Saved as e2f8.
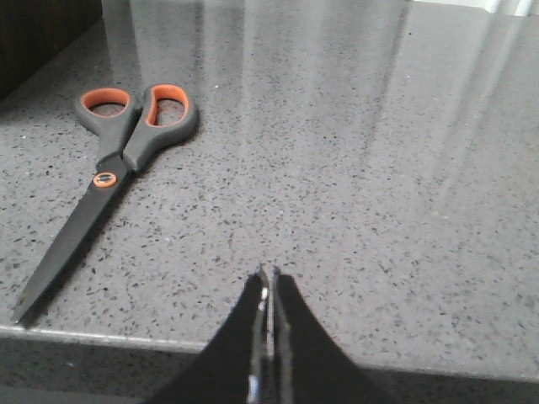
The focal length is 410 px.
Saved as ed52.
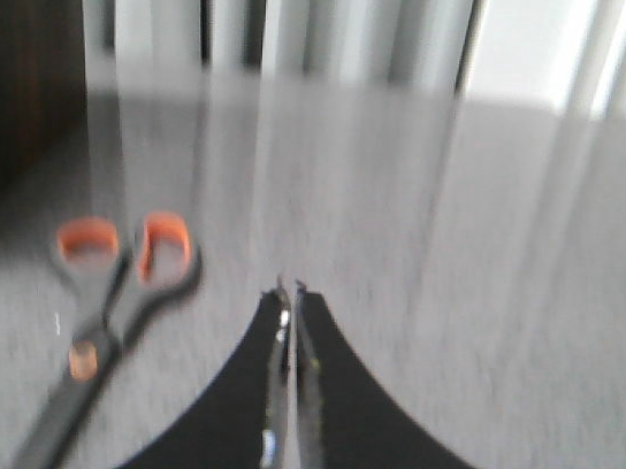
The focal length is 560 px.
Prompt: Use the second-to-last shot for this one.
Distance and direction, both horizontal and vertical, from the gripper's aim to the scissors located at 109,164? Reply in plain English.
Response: 7.6 cm to the left and 1.5 cm up to line up with the scissors located at 109,164.

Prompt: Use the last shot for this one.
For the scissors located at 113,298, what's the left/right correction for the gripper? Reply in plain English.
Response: Should be 7.4 cm to the left.

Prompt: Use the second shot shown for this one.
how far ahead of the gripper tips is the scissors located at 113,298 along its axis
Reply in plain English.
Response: The scissors located at 113,298 is 10.3 cm ahead.

